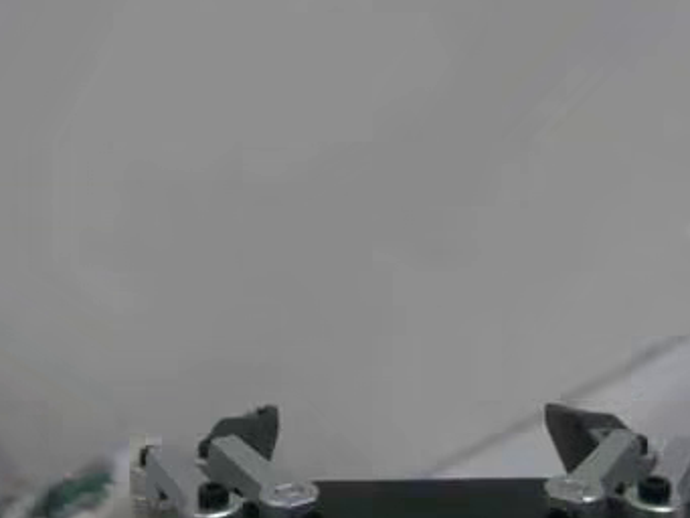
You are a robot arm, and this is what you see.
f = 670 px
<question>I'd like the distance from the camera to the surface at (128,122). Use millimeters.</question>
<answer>670 millimeters from the camera.</answer>
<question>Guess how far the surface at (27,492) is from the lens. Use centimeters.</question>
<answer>76.7 centimeters or so.</answer>
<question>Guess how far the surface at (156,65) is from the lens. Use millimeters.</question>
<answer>I'd estimate 656 millimeters.</answer>
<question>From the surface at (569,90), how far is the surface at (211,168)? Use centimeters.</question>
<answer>35.3 centimeters or so.</answer>
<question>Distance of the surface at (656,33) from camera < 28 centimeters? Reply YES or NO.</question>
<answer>NO.</answer>
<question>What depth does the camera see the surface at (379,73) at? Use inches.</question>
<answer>The camera is 24.8 inches from the surface at (379,73).</answer>
